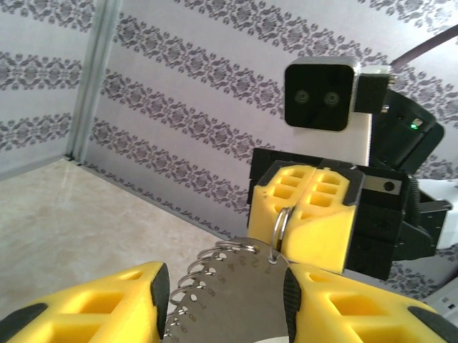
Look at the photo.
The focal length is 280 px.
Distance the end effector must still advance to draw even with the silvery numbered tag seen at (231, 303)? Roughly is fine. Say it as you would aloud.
Two centimetres
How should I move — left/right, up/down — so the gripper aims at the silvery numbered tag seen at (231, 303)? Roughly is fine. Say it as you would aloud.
Right: zero centimetres and down: four centimetres
